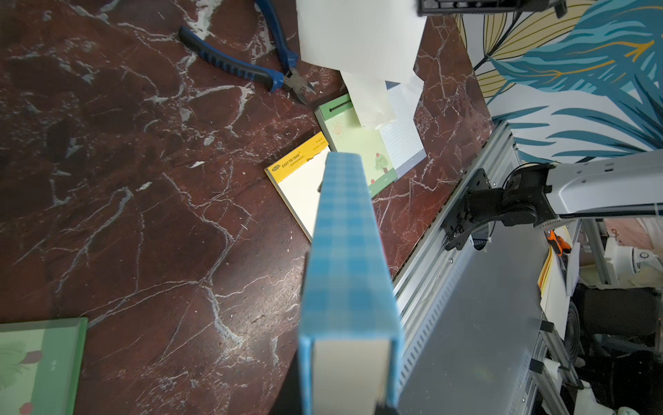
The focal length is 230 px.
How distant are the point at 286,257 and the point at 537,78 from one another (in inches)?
27.94

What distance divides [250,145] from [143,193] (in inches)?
4.53

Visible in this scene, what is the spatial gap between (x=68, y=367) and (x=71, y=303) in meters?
0.045

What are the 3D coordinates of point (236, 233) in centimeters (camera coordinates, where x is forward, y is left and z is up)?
(26.4, 10.7, -2.8)

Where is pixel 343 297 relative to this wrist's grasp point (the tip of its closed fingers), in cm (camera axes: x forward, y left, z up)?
(-5.4, -0.2, 3.5)

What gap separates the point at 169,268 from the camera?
22.9 cm

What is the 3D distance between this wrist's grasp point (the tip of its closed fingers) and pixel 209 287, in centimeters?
20.1

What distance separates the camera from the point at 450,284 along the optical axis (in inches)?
18.26

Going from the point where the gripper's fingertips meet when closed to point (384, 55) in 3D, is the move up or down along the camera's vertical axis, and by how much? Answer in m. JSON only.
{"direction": "up", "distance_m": 0.184}

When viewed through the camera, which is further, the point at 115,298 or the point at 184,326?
the point at 184,326

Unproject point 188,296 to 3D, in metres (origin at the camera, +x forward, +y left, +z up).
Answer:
(0.236, 0.145, -0.086)

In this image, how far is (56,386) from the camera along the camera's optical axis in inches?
6.94

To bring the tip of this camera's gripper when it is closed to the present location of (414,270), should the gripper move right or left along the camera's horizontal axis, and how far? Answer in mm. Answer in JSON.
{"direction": "right", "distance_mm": 152}

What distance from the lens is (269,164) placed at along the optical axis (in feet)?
0.948

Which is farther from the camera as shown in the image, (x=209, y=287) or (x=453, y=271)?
(x=453, y=271)

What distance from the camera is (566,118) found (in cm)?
56.7

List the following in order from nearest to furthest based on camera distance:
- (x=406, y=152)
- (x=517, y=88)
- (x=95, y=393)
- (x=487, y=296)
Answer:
(x=95, y=393), (x=406, y=152), (x=487, y=296), (x=517, y=88)

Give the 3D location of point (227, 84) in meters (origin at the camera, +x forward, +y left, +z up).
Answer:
(0.268, 0.119, 0.132)

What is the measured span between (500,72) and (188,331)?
2.695 feet

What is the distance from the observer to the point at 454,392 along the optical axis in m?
0.445

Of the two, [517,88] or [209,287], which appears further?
[517,88]

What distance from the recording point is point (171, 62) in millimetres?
240

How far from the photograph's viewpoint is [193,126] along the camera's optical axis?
24.7cm

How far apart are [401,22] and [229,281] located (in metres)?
0.293

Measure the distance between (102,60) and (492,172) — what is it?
0.730 m

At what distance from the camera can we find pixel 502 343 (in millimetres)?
552

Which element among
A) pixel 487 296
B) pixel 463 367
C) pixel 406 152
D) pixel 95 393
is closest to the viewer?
pixel 95 393
